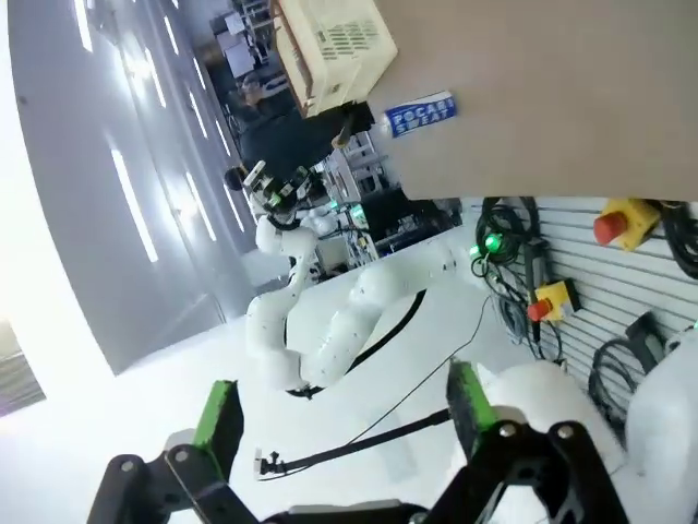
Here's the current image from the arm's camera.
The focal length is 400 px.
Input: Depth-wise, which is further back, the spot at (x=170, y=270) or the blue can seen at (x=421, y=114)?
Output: the spot at (x=170, y=270)
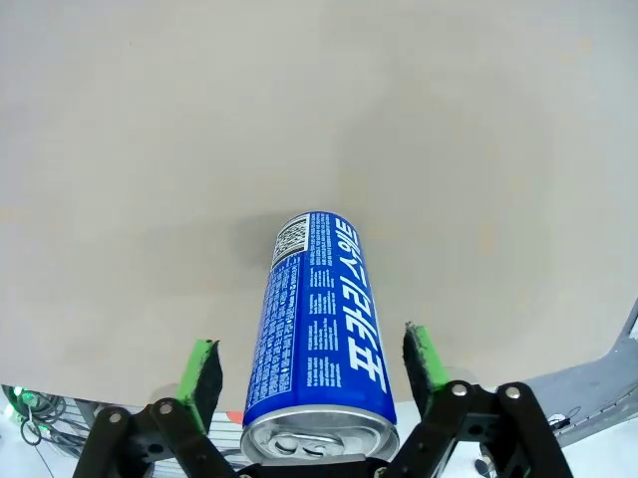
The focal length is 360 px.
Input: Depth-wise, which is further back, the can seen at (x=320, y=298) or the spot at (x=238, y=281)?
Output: the spot at (x=238, y=281)
